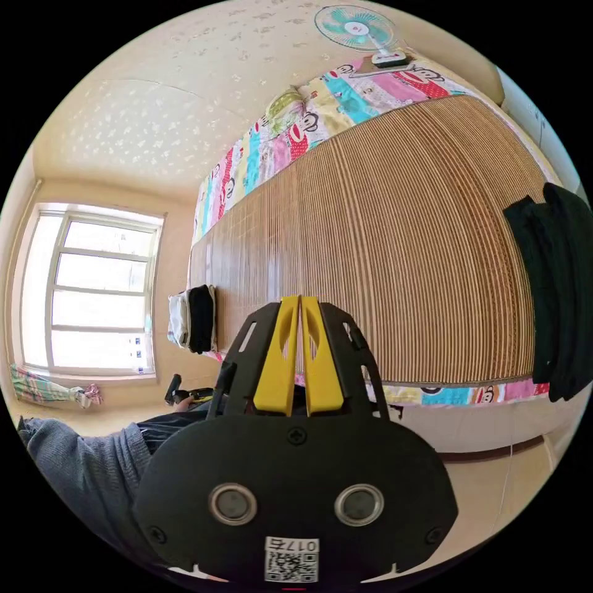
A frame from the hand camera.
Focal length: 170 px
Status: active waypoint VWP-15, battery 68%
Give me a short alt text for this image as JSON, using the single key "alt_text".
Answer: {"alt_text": "Fisheye view of a gripper in a bedroom, facing a bed with a brown slatted mat and folded clothes"}
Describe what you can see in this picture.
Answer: A fisheye view shows a black gripper with yellow fingers in front of a bed covered by a brown slatted mat, with folded clothes on it, colorful bedding, a fan and a bright window.
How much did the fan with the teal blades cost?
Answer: I can't tell the fan's price from a photo.
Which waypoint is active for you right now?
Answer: The active waypoint is VWP-15.
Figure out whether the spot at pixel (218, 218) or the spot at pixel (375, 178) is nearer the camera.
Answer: The spot at pixel (375, 178).
